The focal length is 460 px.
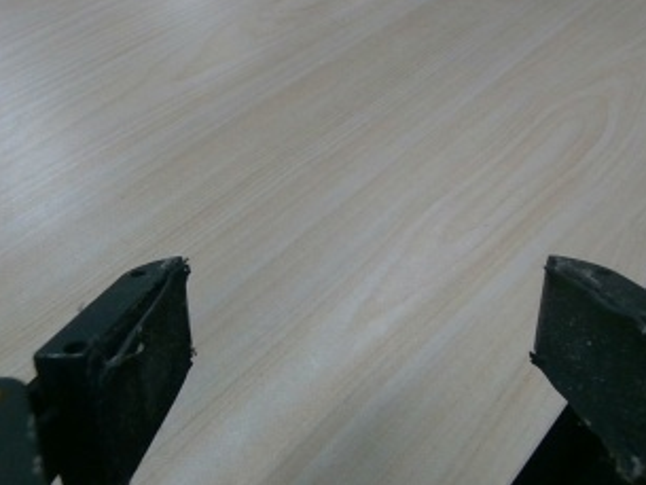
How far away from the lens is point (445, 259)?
0.594ft

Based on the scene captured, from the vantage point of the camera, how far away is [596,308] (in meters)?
0.078

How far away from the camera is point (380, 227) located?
19.1 centimetres

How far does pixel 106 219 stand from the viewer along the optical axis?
0.650ft

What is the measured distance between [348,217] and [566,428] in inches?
4.30

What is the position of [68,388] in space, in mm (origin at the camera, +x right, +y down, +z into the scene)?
(-34, 20, 62)

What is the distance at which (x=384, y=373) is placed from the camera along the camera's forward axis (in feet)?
0.505

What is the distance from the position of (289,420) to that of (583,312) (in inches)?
3.81

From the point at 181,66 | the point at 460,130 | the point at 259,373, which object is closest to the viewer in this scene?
the point at 259,373

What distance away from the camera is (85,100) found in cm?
24.9

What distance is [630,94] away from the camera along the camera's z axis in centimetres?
24.0

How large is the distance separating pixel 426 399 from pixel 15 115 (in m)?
0.247

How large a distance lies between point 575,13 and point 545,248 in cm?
19.5

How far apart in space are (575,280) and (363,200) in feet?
0.403

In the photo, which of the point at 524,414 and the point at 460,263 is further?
the point at 460,263

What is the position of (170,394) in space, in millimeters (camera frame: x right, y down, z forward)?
(-29, 29, 86)

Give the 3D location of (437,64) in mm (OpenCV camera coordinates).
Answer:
(65, -101, 261)

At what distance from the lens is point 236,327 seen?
16.6cm

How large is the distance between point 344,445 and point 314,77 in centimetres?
19.3

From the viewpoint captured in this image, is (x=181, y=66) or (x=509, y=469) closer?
(x=509, y=469)

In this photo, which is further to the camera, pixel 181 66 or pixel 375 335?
pixel 181 66

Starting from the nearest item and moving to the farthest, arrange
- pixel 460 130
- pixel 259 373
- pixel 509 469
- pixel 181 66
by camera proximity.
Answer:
1. pixel 509 469
2. pixel 259 373
3. pixel 460 130
4. pixel 181 66

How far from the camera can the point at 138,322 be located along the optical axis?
7.4cm
